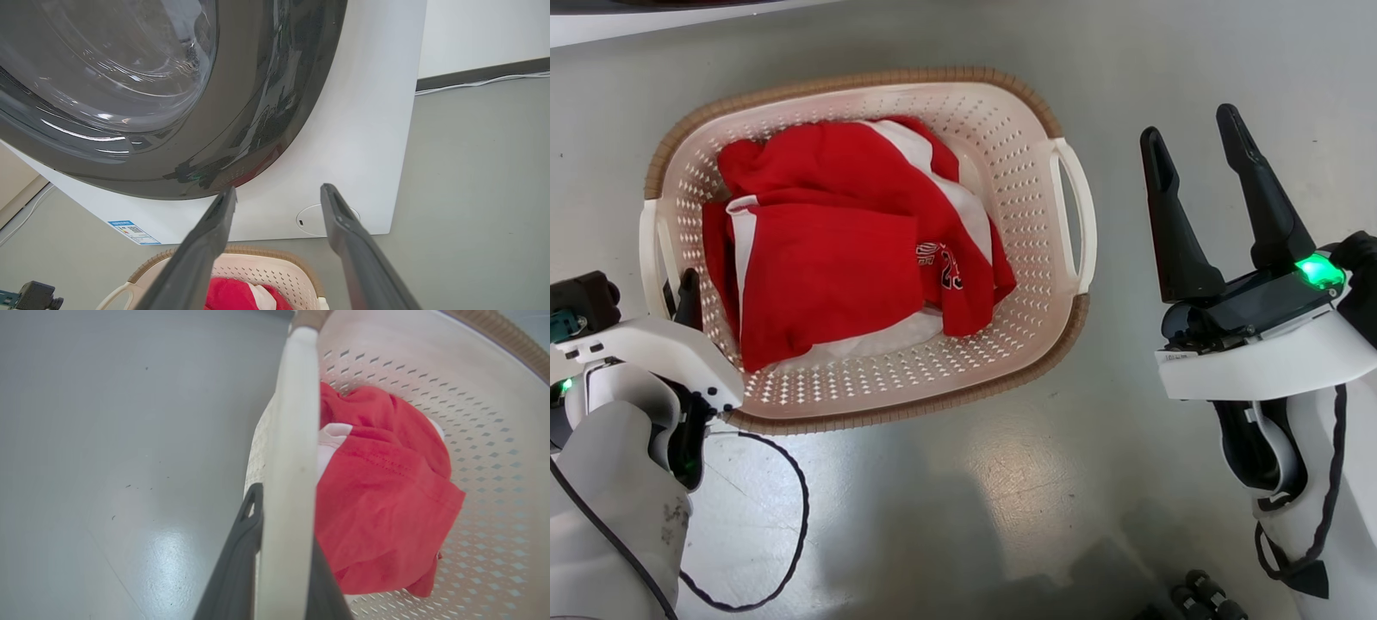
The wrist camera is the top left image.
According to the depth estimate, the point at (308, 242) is 41.0 centimetres from the camera.
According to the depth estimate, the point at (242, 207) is 33.8 centimetres from the camera.
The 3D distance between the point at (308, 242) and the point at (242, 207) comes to 16.3 centimetres.
